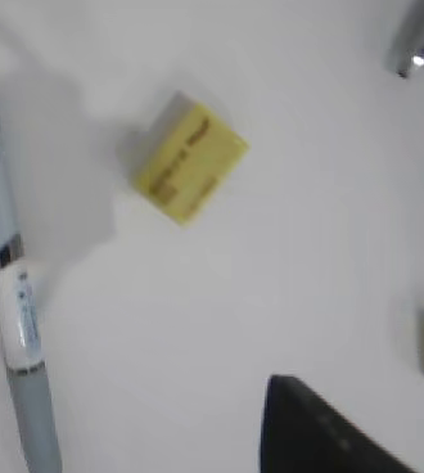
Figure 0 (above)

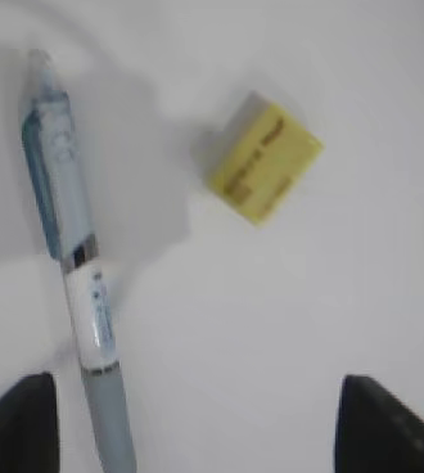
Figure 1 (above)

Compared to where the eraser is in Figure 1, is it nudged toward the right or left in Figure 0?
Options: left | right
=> left
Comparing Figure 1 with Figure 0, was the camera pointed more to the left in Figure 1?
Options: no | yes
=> yes
